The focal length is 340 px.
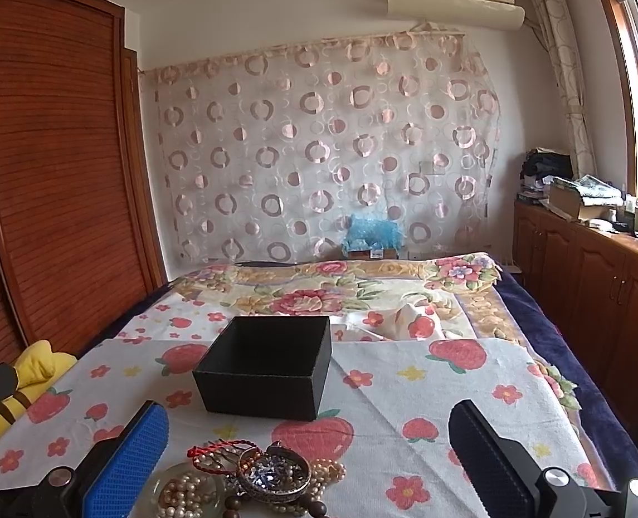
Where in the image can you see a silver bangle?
(276,474)

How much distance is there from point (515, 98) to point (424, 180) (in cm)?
89.6

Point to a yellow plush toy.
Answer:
(16, 396)

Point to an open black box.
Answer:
[268,374]

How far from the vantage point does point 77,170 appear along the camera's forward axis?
98.0cm

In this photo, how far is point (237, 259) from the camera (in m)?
2.369

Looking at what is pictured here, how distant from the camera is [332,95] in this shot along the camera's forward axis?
199.0 centimetres

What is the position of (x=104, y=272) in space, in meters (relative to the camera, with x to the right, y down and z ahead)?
(-0.811, 0.026, 1.123)

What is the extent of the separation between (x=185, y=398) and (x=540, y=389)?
1.388ft

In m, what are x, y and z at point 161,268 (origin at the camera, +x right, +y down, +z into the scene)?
(-1.176, 0.046, 2.394)

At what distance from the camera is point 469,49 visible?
5.797 feet

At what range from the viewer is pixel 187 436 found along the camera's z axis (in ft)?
0.989

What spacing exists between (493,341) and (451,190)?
1827 mm

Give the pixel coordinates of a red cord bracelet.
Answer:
[217, 451]

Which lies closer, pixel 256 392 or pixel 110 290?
pixel 256 392

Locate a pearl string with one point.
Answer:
(178,496)

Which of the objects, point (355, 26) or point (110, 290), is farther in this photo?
point (355, 26)

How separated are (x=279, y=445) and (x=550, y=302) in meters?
1.861

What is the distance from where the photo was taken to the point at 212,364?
0.362 metres

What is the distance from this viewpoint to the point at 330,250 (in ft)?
7.517

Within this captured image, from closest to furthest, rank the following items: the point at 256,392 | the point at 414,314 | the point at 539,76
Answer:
the point at 256,392 < the point at 414,314 < the point at 539,76

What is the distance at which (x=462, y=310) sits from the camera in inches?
43.26
